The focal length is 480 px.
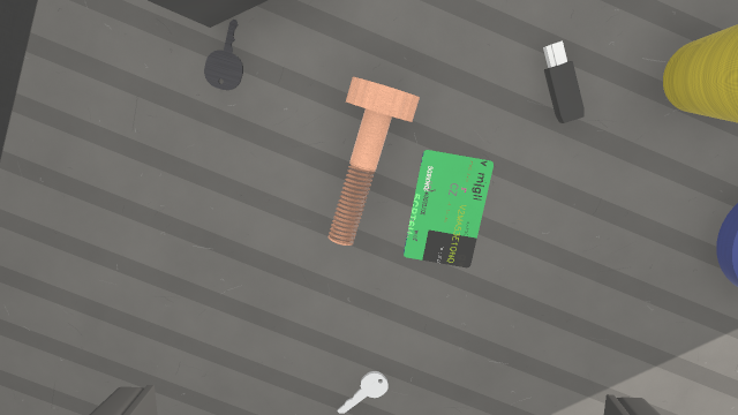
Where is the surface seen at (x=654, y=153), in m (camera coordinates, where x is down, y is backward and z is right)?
(-0.040, -0.357, 0.212)

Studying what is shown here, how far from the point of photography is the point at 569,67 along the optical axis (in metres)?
0.33

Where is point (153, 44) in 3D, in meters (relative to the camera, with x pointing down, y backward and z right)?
(-0.119, -0.350, -0.157)

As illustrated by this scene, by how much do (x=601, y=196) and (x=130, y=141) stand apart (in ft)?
1.18

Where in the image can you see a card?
(447, 208)

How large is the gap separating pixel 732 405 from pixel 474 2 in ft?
1.27

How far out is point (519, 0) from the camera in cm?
33.7

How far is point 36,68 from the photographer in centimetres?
35.6

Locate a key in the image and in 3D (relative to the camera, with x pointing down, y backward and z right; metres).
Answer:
(225, 63), at (-0.104, -0.349, -0.104)

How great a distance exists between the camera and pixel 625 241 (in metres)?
0.37

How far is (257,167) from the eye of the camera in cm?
36.8

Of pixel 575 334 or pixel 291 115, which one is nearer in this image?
pixel 291 115

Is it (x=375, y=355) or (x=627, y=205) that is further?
(x=375, y=355)

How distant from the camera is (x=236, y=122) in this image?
1.184ft

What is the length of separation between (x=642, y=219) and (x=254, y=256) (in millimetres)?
303

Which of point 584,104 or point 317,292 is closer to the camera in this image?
point 584,104

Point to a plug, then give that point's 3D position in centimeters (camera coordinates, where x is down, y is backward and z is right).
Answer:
[563, 84], at (-8.6, -33.7, 13.6)

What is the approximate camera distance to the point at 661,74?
1.132 feet

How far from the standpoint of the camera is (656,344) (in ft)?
1.28

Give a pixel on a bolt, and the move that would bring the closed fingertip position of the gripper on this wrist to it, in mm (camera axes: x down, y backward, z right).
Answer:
(367, 150), offset (-86, -217, -3)

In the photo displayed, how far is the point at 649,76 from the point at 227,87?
0.31m
